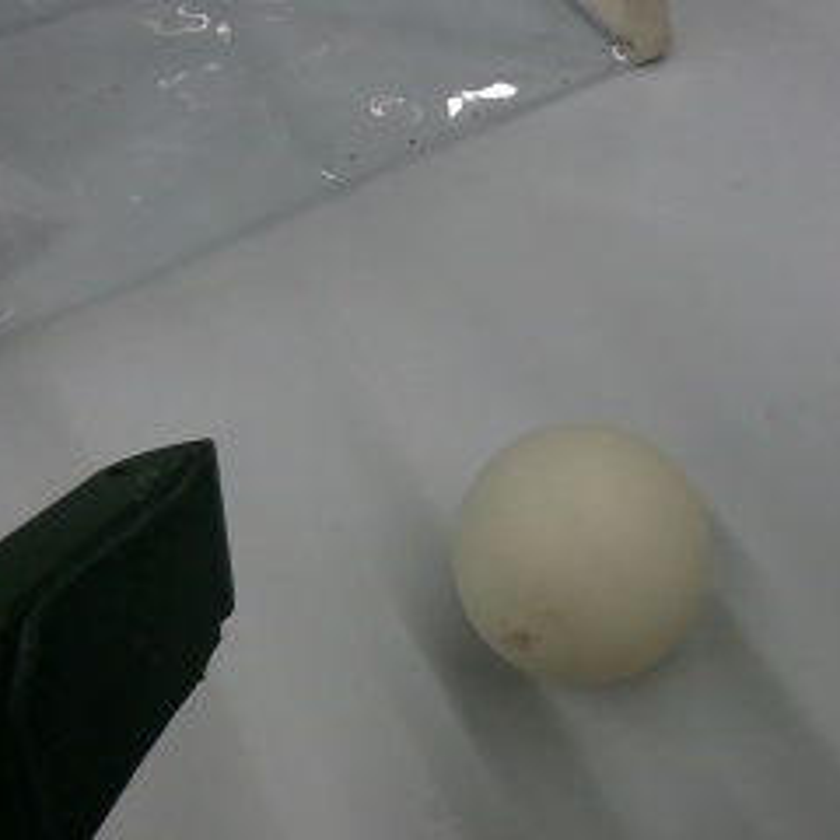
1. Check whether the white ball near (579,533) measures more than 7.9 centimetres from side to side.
no
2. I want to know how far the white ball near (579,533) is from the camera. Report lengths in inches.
4.0 inches
